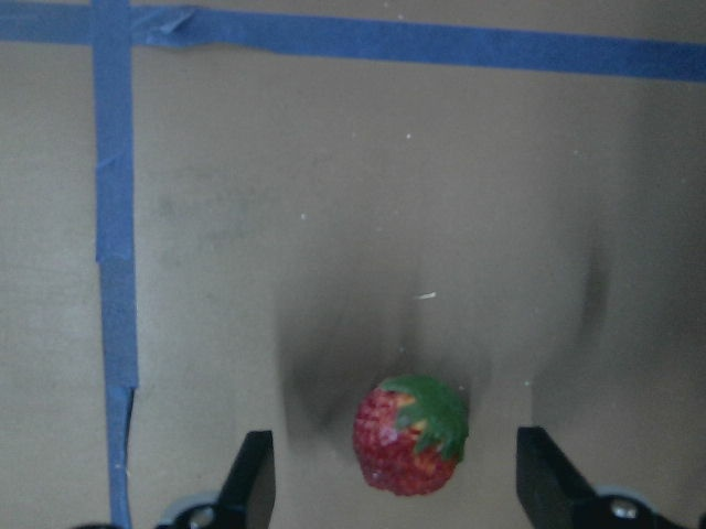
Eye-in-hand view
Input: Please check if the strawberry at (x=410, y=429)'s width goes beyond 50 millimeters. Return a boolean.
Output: false
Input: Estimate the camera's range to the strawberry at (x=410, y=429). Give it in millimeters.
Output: Close to 135 millimeters.
